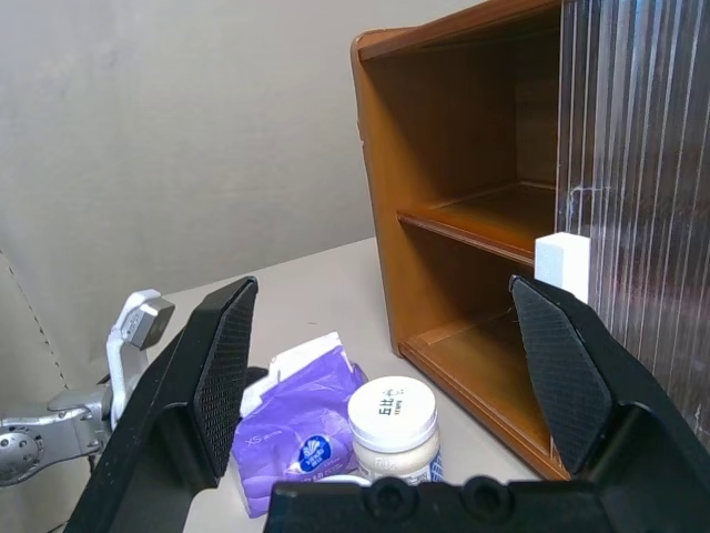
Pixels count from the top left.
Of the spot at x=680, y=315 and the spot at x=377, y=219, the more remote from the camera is the spot at x=377, y=219.
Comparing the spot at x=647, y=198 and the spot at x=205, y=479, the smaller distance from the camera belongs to the spot at x=205, y=479.
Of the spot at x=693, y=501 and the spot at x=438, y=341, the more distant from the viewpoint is the spot at x=438, y=341.
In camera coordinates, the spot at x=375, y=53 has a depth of 33 cm.
